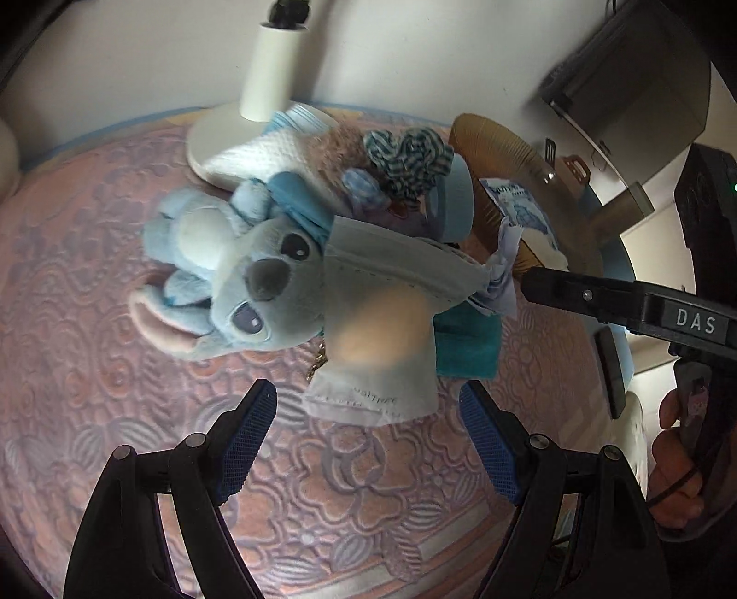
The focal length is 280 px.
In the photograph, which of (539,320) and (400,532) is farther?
(539,320)

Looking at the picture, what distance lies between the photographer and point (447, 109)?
0.36m

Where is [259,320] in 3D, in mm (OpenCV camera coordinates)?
(-52, 7, 133)

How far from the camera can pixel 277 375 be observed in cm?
15.8

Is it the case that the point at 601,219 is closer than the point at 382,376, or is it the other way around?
the point at 382,376

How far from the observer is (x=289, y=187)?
0.451 ft

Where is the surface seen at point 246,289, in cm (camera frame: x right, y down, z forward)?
(-5.7, -0.8, 12.7)

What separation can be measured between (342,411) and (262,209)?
0.13 meters

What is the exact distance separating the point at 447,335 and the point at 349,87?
32.7 centimetres

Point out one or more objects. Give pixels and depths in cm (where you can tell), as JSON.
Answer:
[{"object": "pink embossed tablecloth", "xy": [115, 323]}, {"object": "blue plush toy", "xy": [249, 277], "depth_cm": 12.8}, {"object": "grey cloth pouch", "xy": [383, 323], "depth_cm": 14.3}]

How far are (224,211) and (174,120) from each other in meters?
0.20

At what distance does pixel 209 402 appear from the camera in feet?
0.45

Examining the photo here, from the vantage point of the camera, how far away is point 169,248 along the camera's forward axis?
5.18 inches

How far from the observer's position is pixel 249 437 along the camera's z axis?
0.272 ft

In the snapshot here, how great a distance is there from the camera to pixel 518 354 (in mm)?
247

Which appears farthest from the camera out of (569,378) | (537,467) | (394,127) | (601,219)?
(601,219)

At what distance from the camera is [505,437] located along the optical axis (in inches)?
2.86

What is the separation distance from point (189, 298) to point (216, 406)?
0.06 m
